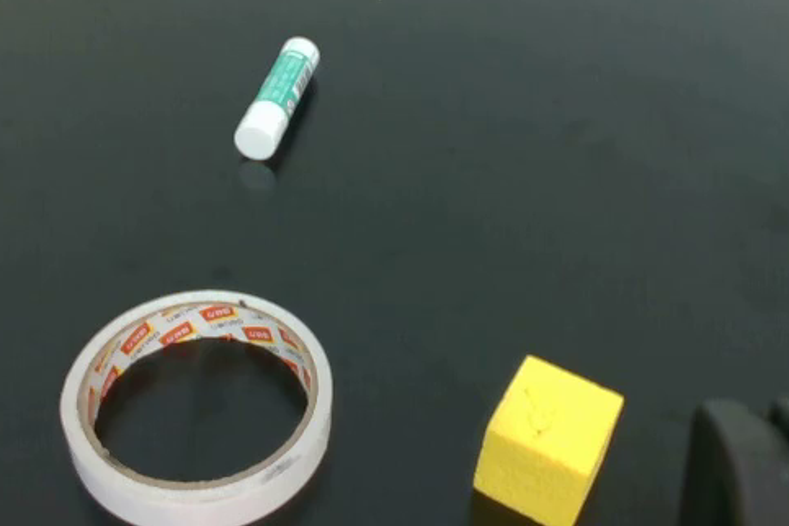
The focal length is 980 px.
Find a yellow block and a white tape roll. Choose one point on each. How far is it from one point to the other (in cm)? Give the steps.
Yellow block: pixel (552, 423), depth ≈ 33.4 cm
White tape roll: pixel (164, 505), depth ≈ 33.3 cm
Offset across the image ≈ 13.4 cm
Depth offset = 33.4 - 33.3 = 0.1 cm
Distance = √(offset across the image² + depth offset²) = √(13.4² + 0.1²) = 13.4 cm
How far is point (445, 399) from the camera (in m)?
0.385
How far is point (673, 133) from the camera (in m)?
0.522
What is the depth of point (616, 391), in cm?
39.3
